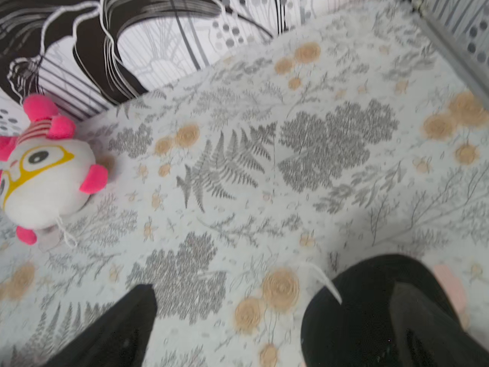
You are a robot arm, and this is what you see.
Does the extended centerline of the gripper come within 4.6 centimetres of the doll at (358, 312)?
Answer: No.
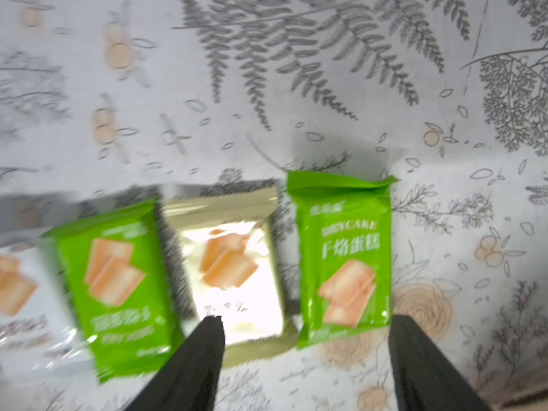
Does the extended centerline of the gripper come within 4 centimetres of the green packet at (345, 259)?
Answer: Yes.
